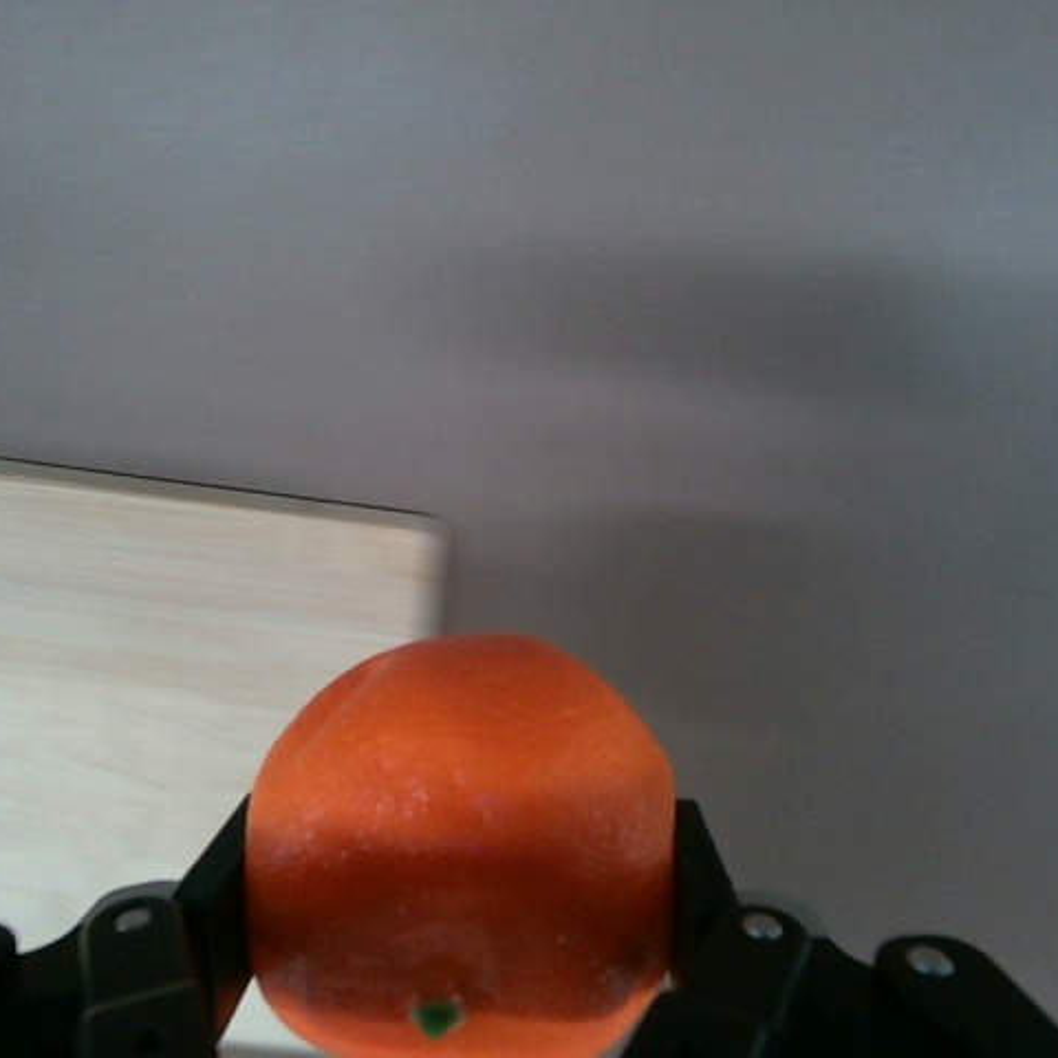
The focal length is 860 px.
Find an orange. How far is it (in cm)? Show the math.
Pixel: (461, 832)
Opposite edges: (245, 846), (671, 846)
Apparent span = 671 − 245 = 426 px
Physical span ≈ 6.4 cm
Depth = focal length × physical span / apparent span = 860 × 6.4 / 426 = 12.9 cm
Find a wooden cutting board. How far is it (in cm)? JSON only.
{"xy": [65, 660], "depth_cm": 27.9}
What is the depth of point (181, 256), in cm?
24.4
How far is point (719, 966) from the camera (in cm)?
10.5
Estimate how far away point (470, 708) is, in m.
0.129
